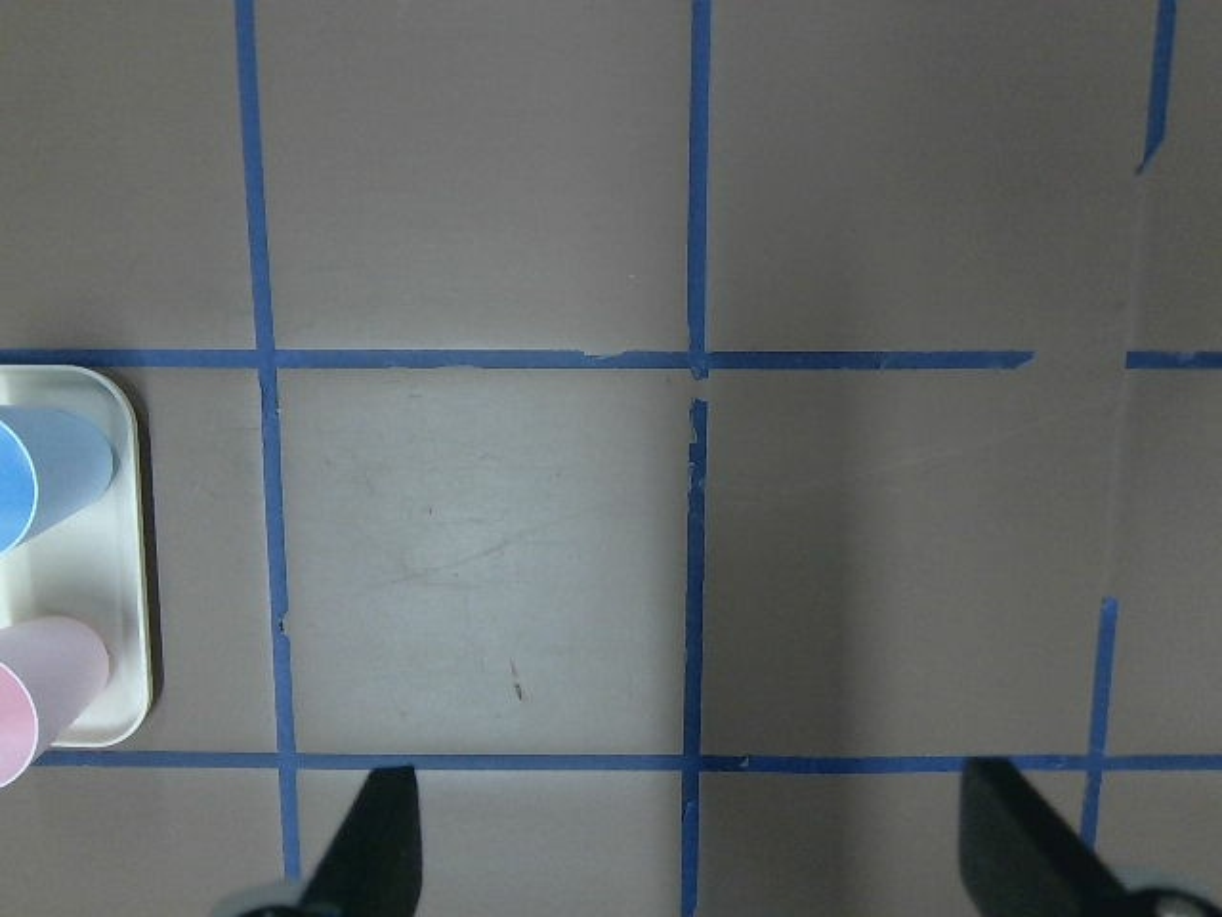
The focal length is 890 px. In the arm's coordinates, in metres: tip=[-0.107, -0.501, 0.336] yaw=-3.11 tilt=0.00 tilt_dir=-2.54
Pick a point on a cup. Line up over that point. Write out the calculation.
Cup: pixel (52, 658)
Going straight down, the gripper lands at: (640, 495)
Error right in the image ≈ -0.311 m
Error up in the image ≈ -0.073 m
Image right, in the arm's axes = (cos(yaw), sin(yaw)) = (cos(-3.11), sin(-3.11)) = (-1.000, -0.032)
Image up, in the arm's axes = (-sin(yaw), cos(yaw)) = (0.032, -1.000)
Move = error right * image right + error up * image up = -0.311 * (-1.000, -0.032) + (-0.073) * (0.032, -1.000) = (0.309, 0.083) m
New position = tip + move = (-0.107, -0.501) + (0.309, 0.083) = (0.202, -0.418) m
Length of the move = sqrt(0.309^2 + 0.083^2) = 0.320 m
Lined up before moving (within 0.02 m)? 0.320 >= 0.02, so no
